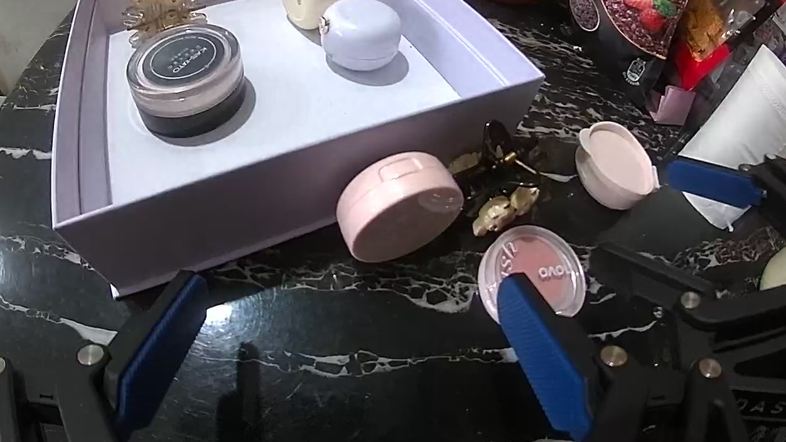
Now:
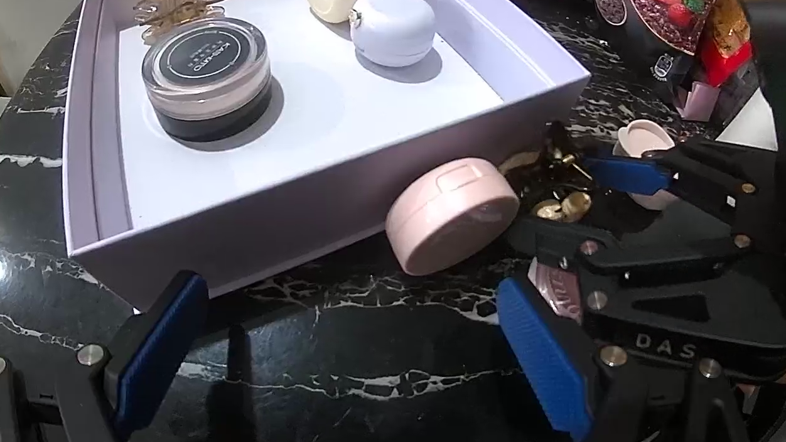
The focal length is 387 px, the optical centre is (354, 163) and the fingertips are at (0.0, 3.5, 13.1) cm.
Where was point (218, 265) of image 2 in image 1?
[186, 245]
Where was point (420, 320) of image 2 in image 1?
[371, 305]
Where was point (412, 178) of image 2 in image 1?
[361, 168]
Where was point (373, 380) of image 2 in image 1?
[323, 358]
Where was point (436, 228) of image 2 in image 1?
[376, 215]
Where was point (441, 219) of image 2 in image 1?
[381, 207]
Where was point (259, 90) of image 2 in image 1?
[232, 90]
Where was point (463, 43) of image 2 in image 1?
[428, 47]
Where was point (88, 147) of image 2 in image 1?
[75, 139]
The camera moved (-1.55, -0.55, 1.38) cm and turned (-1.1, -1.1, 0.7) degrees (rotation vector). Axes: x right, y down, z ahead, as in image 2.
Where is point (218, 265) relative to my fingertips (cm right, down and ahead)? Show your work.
In image 1: (186, 245)
Lens distortion: large, but it mostly cancels out here
Without the rotation = (186, 245) rotated by (1.1, 1.1, -0.7) degrees = (196, 239)
Shift in y = 239 − 265 = -26 px
Pixels from centre = 239 − 163 = 76 px
Depth = (focal length × move down − pixels from centre × move ahead) / shift = (387 × (-0.55) − 76 × 1.38) / (-26) = (-212.85 − 104.88) / (-26) = -317.73 / (-26) = 12.2 cm
Right of the camera ≈ -4.6 cm
Down from the camera ≈ 3.5 cm
From the fingertips = (right, down, depth) − fingertips = (-4.6, 3.5, 12.2) − (0.0, 3.5, 13.1) = (-4.6, 0.0, -0.9) cm
Is that point where the fingertips would close? maybe
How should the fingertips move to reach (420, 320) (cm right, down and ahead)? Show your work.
In image 1: (371, 305)
Lens distortion: too large to triangulate
Depth ≈ 14.3 cm
Right of the camera ≈ 2.6 cm
Down from the camera ≈ 6.2 cm
From the fingertips = (right, down, depth) − fingertips = (2.6, 6.2, 14.3) − (0.0, 3.5, 13.1) = (2.6, 2.7, 1.2) cm
Is that point where the fingertips would close? no
